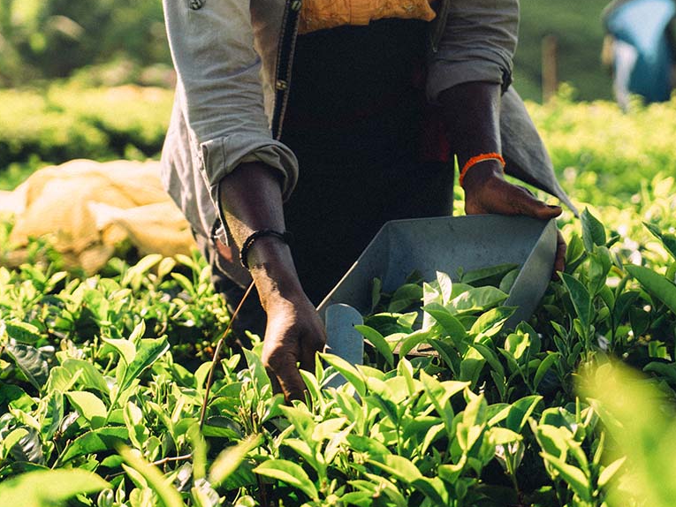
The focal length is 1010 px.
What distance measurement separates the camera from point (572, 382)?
57.2 inches

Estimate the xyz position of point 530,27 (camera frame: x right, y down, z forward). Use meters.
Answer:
(4.75, -5.57, 24.59)

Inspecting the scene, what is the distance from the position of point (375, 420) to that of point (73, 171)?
262cm

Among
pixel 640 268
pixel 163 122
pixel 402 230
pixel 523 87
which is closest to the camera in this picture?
pixel 640 268

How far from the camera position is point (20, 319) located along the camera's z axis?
6.86ft

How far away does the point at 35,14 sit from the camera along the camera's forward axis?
17.8 meters

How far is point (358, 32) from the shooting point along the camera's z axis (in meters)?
2.13

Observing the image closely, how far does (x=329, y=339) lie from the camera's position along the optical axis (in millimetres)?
1500

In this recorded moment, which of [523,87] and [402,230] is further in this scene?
[523,87]

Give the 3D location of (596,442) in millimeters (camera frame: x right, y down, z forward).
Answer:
(316, 231, 1232)

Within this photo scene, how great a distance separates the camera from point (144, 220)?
10.6 ft

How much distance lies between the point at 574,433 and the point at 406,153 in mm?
1217

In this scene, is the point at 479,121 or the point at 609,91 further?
the point at 609,91

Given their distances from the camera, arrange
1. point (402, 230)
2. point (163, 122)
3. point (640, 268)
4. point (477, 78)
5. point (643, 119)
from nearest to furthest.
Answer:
point (640, 268), point (402, 230), point (477, 78), point (643, 119), point (163, 122)

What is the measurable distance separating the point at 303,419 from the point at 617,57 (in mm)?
11153

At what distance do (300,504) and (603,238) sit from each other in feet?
2.22

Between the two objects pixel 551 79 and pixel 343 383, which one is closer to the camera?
pixel 343 383

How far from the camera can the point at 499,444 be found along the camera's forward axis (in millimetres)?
1203

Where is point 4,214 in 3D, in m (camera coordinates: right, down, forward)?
(-1.07, -0.13, 3.31)

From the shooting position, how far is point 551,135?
570 cm

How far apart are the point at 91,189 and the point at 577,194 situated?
1679 millimetres

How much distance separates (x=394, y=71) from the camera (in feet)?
7.36

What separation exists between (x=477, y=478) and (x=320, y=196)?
49.3 inches
